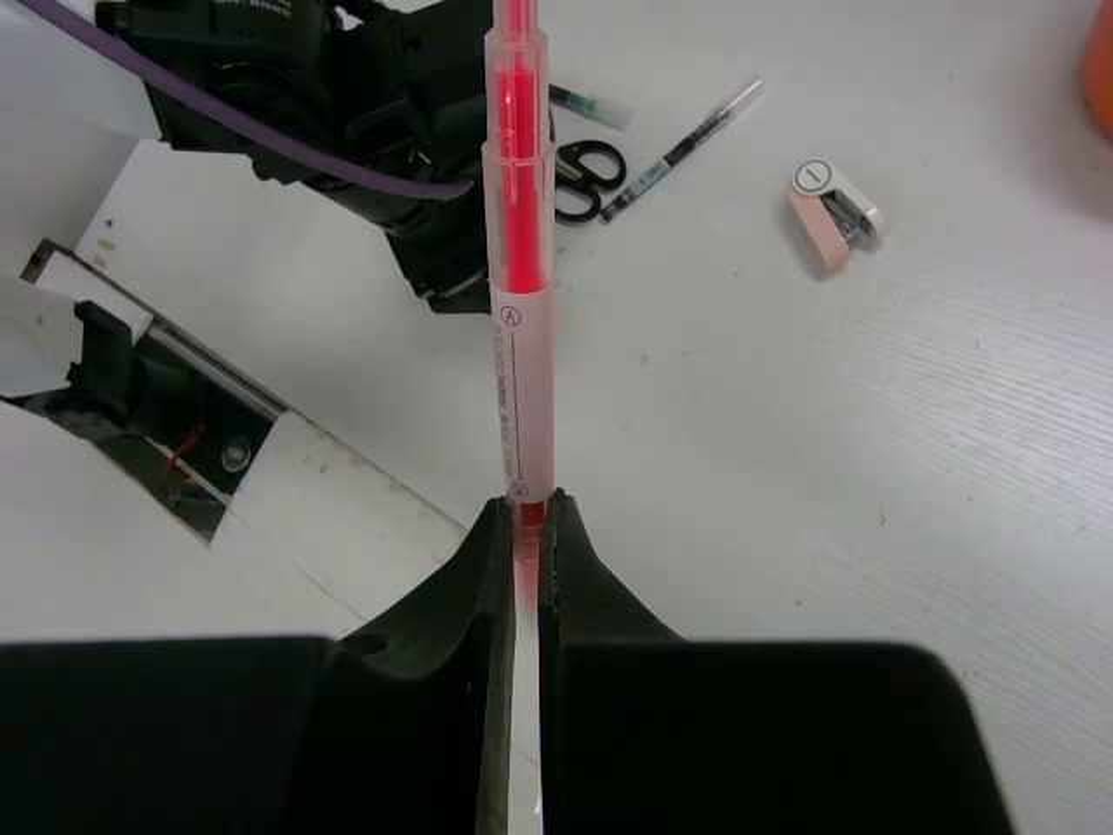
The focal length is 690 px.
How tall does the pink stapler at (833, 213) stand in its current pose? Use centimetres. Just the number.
2.7

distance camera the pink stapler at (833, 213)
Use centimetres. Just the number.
41.4

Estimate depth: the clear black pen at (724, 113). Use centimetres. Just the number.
47.5

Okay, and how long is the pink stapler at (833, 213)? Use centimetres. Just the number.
5.7

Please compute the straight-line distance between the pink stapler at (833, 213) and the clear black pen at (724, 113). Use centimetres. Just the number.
11.8

